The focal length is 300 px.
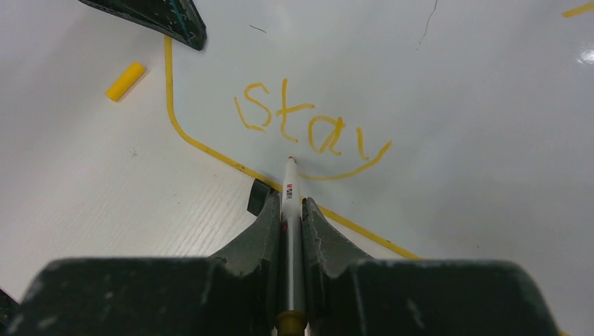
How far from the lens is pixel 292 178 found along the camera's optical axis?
0.180m

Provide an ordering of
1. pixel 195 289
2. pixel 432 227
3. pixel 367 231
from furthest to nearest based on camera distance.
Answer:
pixel 367 231
pixel 432 227
pixel 195 289

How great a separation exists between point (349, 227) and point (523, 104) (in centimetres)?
12.9

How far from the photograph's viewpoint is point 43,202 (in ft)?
0.839

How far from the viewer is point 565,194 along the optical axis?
0.498 ft

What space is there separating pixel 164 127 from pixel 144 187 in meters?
0.057

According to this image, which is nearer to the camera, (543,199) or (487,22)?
(487,22)

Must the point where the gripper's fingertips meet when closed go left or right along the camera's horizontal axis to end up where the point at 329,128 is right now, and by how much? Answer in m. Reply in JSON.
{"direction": "right", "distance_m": 0.023}

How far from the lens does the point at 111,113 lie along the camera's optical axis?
278 mm

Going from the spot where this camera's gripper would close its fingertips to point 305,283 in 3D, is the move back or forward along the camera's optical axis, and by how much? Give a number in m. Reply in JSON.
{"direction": "back", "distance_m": 0.058}

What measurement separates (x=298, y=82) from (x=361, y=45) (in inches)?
1.75

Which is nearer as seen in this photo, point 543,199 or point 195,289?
point 195,289

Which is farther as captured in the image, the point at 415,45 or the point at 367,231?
the point at 367,231

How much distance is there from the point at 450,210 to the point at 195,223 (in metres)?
0.188

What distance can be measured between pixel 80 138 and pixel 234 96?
0.541 feet

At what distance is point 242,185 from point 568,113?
209 mm

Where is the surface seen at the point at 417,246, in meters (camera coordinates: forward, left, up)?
(0.205, -0.083, -0.052)

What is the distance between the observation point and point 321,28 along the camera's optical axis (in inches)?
6.49

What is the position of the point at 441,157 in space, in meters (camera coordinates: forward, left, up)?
(0.170, -0.083, 0.006)

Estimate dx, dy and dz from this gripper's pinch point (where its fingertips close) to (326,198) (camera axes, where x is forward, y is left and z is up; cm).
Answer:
(7.1, -2.4, -0.5)

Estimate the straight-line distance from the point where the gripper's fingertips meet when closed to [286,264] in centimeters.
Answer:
5.3

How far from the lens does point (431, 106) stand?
0.160 m

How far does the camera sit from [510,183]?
161mm

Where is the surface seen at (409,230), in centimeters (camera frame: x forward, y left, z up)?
(20.2, -7.6, -4.1)

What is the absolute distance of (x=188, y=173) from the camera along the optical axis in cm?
25.9

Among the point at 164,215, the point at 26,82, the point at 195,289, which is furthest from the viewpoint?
the point at 26,82

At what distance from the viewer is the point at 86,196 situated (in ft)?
0.840
